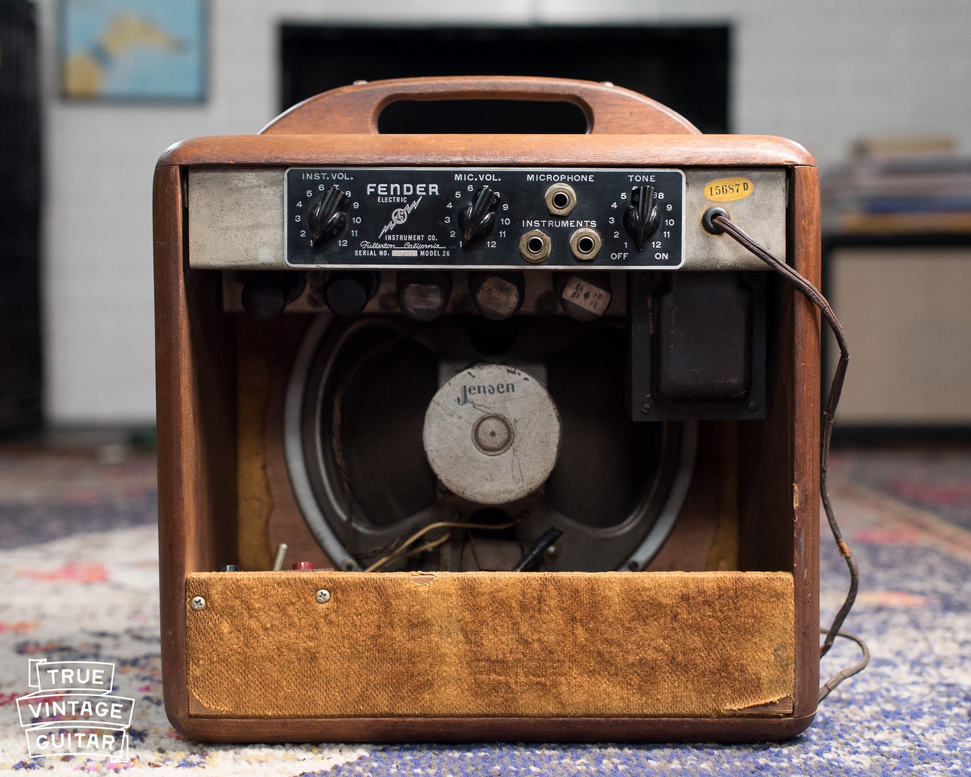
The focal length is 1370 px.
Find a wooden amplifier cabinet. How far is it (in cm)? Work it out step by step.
Pixel: (479, 622)
Edges: (158, 369), (814, 593)
Size in pixels = √((814 - 158)² + (593 - 369)²) = 693 px
True size ≈ 39.5 cm
Depth = focal length · true size / size in pixels = 1370 · 39.5 / 693 = 78.1 cm
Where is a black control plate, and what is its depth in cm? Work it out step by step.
Pixel: (439, 199)
Edges: (284, 217), (683, 219)
Size in pixels = √((683 - 284)² + (219 - 217)²) = 399 px
True size ≈ 22.7 cm
Depth = focal length · true size / size in pixels = 1370 · 22.7 / 399 = 77.9 cm
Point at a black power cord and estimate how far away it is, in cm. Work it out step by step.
Pixel: (833, 397)
Edges: (724, 211), (860, 669)
Size in pixels = √((860 - 724)² + (669 - 211)²) = 478 px
True size ≈ 27.1 cm
Depth = focal length · true size / size in pixels = 1370 · 27.1 / 478 = 77.7 cm
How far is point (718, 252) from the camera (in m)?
0.78
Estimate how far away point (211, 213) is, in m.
0.78
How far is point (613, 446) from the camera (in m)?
0.93
